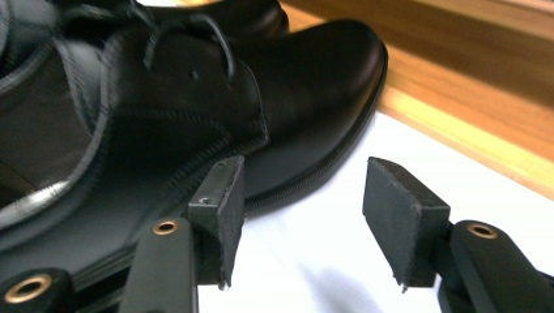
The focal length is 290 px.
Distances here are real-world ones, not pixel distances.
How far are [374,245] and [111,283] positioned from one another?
0.432ft

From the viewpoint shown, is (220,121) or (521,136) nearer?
(220,121)

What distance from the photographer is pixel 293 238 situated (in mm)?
162

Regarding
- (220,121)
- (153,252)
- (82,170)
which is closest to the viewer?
(153,252)

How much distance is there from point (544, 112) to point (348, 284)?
0.186 m

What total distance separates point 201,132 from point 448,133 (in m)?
0.161

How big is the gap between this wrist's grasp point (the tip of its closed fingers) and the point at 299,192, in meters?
0.070

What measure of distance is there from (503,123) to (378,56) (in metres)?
0.098

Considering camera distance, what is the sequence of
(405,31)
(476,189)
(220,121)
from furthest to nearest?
(405,31) → (476,189) → (220,121)

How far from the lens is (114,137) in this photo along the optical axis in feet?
0.356

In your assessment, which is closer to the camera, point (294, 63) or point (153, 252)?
point (153, 252)

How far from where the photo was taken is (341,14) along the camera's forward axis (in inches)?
11.87

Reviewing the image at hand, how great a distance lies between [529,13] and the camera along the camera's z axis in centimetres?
27.2

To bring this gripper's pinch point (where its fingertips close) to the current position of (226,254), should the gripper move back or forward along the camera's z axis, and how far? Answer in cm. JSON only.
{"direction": "back", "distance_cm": 3.7}

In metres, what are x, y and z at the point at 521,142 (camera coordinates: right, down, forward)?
(0.160, -0.009, 0.183)

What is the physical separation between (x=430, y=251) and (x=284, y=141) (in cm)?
9.2

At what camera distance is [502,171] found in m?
0.173

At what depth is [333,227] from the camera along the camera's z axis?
16.4cm

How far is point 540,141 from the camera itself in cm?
18.3

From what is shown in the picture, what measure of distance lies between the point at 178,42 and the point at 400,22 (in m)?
0.244

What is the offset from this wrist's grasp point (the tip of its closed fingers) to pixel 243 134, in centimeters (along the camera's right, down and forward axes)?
(-2.5, -1.7, 2.6)

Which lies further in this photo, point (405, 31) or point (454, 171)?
point (405, 31)

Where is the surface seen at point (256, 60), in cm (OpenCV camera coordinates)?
(-1.1, -5.4, 16.0)

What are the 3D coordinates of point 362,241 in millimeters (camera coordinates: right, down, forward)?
(48, 48, 157)

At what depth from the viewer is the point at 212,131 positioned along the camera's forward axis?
0.129m

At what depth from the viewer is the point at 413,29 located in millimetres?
273

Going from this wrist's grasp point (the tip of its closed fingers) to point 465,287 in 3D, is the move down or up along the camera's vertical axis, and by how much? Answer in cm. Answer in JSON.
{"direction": "down", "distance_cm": 1.9}
